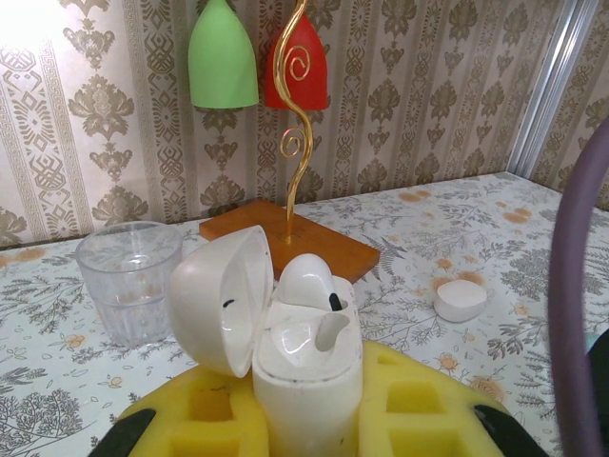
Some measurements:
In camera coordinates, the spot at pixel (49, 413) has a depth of 27.1 cm.
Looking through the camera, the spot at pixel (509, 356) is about 35.7 cm away.
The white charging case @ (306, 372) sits 6.0 cm from the camera.
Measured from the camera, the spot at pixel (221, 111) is 50.6 cm away.
